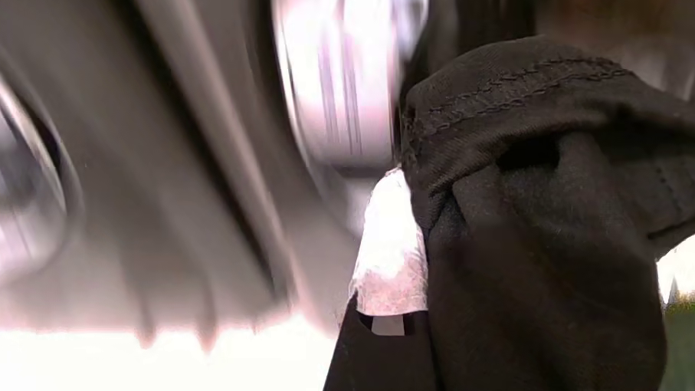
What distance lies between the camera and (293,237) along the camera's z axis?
0.45 m

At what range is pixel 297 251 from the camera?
1.580 feet

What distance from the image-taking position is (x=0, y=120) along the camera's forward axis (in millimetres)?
349

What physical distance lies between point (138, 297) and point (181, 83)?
418 millimetres

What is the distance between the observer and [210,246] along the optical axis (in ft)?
1.82

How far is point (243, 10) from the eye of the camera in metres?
0.23

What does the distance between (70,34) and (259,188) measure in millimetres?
157

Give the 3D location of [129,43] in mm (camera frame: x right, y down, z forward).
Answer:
(-139, -97, 326)

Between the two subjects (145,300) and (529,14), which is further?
(145,300)

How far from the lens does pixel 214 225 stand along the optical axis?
51.8 cm

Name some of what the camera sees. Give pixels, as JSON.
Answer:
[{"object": "clothes", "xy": [549, 244]}]

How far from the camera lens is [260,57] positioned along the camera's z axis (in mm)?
256

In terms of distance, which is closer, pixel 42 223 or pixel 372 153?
pixel 372 153

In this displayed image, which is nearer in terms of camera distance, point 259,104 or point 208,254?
point 259,104

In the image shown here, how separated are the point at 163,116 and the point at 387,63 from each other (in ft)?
0.68

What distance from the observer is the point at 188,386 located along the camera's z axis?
2.371 feet

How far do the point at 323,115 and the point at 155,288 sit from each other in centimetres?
43.9

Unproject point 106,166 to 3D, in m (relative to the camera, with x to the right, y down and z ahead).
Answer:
(-0.192, -0.023, 0.408)
